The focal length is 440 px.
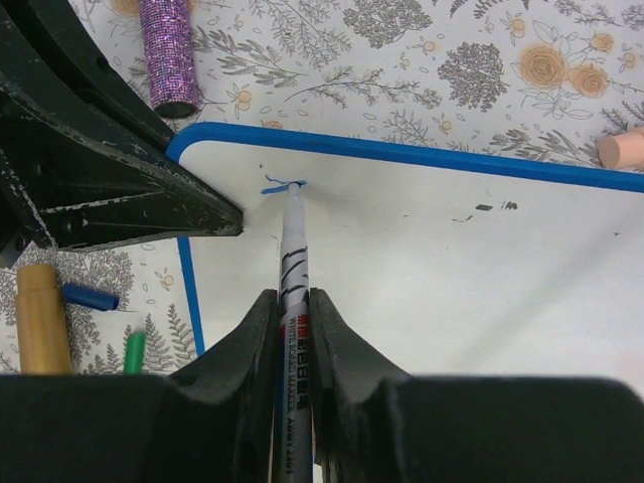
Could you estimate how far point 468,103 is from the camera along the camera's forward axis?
0.373m

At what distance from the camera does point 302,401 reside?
0.111 m

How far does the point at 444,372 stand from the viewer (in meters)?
0.279

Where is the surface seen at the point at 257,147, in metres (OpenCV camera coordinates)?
(-0.025, -0.036, 0.164)

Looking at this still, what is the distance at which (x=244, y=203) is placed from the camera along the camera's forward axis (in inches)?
7.30

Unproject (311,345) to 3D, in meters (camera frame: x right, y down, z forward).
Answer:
(-0.003, 0.027, 0.113)

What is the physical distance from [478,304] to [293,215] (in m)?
0.116

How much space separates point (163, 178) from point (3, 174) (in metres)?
0.055

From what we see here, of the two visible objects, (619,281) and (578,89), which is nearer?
(619,281)

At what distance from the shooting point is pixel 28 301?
301mm

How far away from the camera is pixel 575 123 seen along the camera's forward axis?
1.231 feet

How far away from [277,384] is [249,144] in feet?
0.299

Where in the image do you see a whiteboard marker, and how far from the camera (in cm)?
[292,257], 14.8 cm

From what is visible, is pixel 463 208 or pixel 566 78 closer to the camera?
pixel 463 208

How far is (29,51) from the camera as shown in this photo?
0.444 feet

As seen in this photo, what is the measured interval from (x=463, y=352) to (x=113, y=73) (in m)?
0.230

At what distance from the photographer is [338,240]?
0.198 metres

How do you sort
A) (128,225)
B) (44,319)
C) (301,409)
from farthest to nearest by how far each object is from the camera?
(44,319) > (128,225) > (301,409)

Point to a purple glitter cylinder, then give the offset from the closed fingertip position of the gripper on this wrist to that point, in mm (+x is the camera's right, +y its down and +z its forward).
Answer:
(168, 51), offset (-108, -166, 179)
